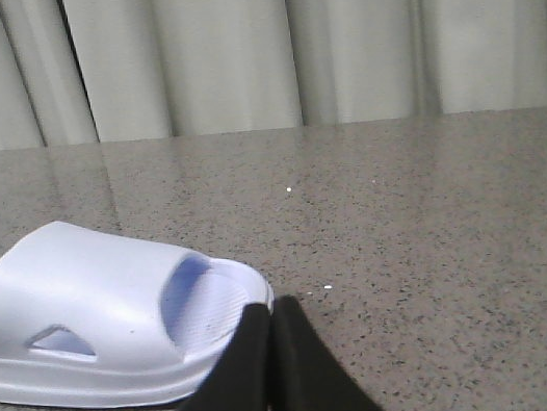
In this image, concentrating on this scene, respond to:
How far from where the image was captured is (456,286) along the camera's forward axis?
0.935 ft

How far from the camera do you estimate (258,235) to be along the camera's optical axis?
369mm

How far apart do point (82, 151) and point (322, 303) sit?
45.5 centimetres

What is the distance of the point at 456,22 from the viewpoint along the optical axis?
0.581m

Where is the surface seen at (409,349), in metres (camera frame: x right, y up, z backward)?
(0.064, -0.068, -0.242)

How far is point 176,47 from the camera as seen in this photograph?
2.100 feet

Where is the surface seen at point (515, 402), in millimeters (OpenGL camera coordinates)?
(97, -79, -207)

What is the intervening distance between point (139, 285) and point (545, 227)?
0.260m

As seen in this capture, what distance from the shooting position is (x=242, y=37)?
23.48 inches

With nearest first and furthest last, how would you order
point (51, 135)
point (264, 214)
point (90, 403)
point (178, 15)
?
point (90, 403), point (264, 214), point (178, 15), point (51, 135)

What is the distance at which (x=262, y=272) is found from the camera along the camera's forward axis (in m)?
0.321

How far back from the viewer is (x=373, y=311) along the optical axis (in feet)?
0.891

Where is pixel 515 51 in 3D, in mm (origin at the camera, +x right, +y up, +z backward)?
(275, 175, -582)

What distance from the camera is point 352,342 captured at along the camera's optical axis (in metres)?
0.250

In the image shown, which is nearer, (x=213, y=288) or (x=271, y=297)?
(x=271, y=297)

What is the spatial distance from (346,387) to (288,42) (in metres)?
0.574

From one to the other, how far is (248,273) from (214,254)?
0.284ft

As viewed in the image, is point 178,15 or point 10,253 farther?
point 178,15

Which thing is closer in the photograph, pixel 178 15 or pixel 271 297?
pixel 271 297

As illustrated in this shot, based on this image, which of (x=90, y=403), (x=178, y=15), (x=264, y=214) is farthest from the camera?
(x=178, y=15)

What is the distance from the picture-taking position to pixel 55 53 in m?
0.620

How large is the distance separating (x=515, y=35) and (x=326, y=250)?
40.1 centimetres
